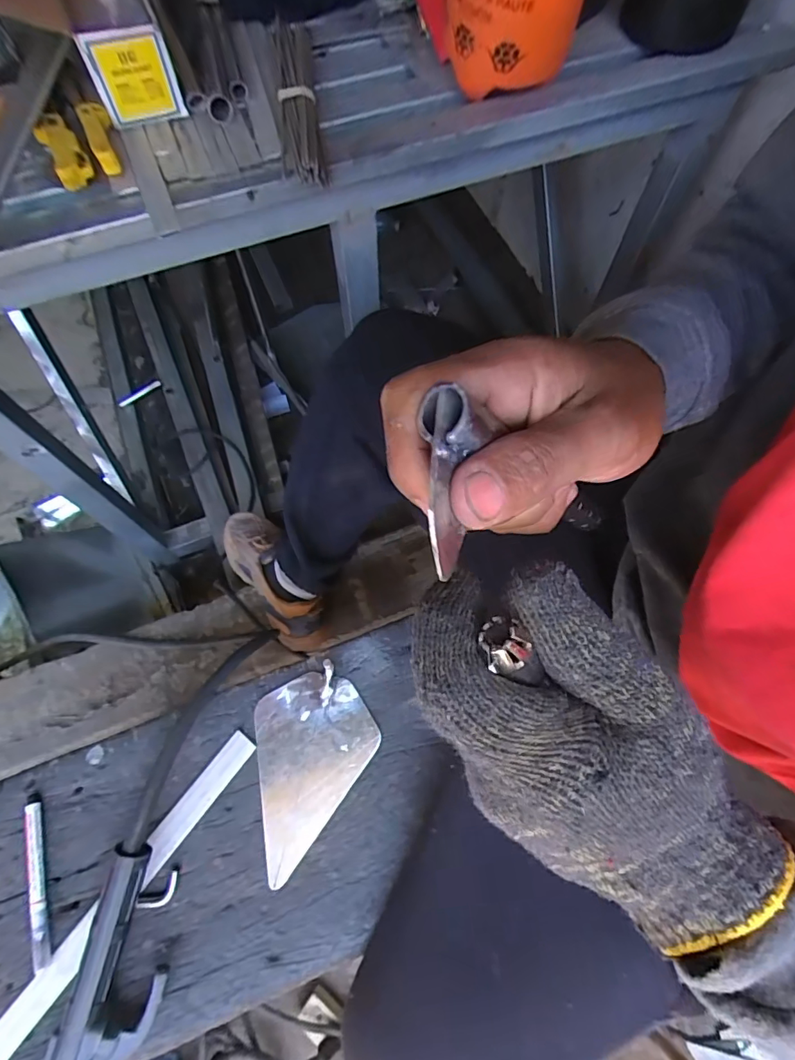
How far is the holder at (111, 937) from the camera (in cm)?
38.0
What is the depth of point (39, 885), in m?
0.415
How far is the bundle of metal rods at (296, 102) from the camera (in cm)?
54.6
